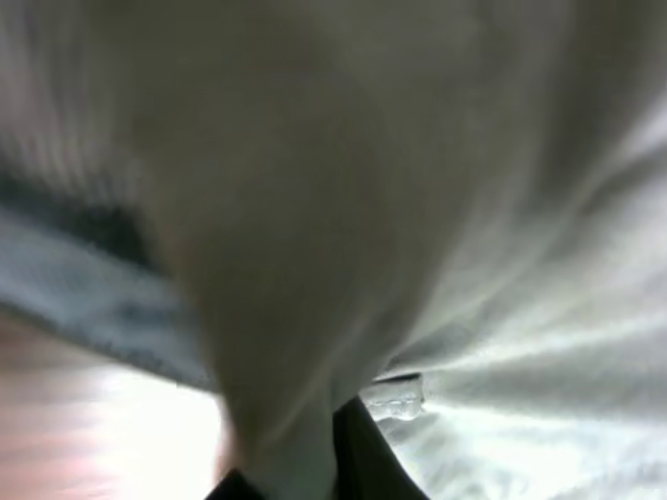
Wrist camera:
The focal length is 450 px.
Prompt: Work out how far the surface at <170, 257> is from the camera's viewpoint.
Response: I'd estimate 6.9cm.

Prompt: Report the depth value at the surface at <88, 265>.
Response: I'd estimate 6.5cm.

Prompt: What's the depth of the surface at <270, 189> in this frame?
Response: I'd say 6.9cm.

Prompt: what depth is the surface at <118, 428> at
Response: Estimated at 8.4cm.

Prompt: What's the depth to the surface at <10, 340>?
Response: Depth: 6.7cm.

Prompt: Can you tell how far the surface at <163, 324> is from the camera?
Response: Around 7.5cm.

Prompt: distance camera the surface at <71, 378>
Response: Around 7.4cm.

